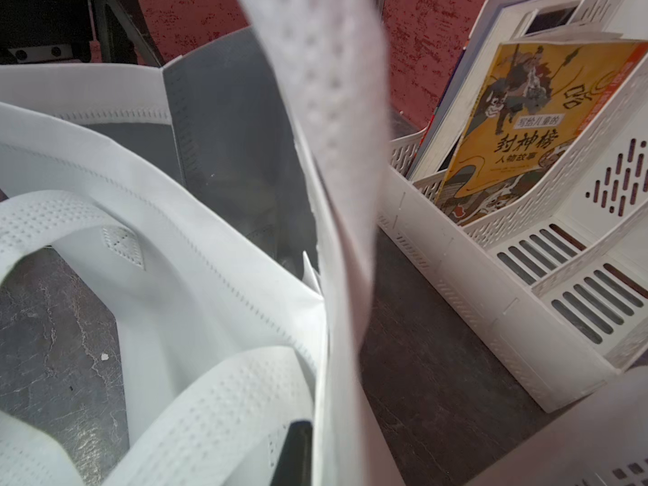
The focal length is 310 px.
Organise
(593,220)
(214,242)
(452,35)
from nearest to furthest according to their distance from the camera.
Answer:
(214,242) → (593,220) → (452,35)

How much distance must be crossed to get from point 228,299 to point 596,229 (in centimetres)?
53.0

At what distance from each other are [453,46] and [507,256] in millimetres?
372

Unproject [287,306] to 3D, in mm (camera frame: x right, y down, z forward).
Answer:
(-11, 18, 90)

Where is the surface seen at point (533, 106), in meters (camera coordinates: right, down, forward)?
(0.202, -0.123, 0.306)

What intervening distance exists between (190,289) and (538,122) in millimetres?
362

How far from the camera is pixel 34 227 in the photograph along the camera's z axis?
0.333 feet

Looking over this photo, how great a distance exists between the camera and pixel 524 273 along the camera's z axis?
407 mm

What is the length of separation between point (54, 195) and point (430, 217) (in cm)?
32.8

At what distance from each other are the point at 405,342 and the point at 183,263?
279 millimetres

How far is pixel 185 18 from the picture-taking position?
1.753ft

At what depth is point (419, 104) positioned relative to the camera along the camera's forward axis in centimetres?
66.5

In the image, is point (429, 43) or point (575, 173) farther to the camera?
point (429, 43)

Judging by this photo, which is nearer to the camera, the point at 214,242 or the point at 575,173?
the point at 214,242

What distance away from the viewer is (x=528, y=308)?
282mm

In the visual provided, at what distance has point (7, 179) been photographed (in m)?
0.116

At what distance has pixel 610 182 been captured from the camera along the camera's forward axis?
1.348 ft

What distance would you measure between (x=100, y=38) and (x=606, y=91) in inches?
17.38

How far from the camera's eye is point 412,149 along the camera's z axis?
45.6cm

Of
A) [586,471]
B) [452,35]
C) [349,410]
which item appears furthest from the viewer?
[452,35]

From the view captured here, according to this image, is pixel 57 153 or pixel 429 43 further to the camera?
pixel 429 43

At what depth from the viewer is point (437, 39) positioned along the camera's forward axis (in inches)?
22.95

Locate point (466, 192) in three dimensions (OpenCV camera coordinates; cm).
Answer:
(16.8, -5.5, 36.8)
